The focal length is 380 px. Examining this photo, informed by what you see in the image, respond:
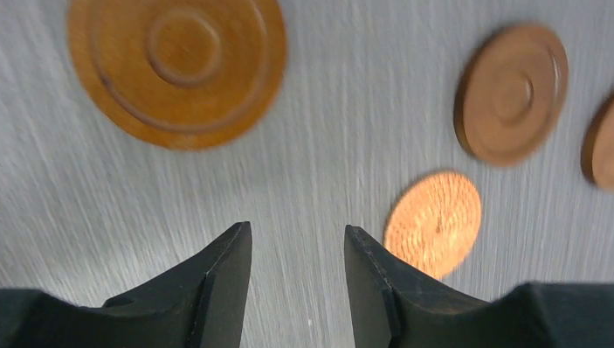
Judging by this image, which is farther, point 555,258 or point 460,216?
point 555,258

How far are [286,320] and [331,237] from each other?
0.072 meters

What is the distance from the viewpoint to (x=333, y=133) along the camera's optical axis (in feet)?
0.836

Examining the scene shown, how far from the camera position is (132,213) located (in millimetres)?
218

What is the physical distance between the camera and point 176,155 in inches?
8.64

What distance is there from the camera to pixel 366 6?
0.788 feet

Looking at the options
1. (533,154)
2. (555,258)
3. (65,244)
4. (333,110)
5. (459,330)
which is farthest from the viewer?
(555,258)

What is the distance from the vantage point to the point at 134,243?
0.733 ft

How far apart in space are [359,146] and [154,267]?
0.157m

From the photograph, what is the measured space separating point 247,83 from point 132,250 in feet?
0.397

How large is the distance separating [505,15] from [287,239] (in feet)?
0.755

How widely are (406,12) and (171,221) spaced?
0.663 ft

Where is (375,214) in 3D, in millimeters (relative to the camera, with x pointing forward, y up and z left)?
(287, -31, -53)

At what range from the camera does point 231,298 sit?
0.347 ft

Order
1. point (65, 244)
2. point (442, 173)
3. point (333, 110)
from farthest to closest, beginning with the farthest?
point (442, 173)
point (333, 110)
point (65, 244)

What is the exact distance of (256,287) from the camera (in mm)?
264

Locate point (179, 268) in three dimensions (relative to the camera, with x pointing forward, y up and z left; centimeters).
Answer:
(9.7, -2.5, 3.3)

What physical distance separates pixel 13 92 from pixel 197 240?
12.4 centimetres

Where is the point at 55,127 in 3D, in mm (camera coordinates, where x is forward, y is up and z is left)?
(193, 24, 130)

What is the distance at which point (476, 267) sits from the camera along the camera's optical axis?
13.77 inches

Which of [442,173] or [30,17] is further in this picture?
[442,173]

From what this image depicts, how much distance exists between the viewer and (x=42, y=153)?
0.193m

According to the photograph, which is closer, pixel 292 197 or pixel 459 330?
pixel 459 330
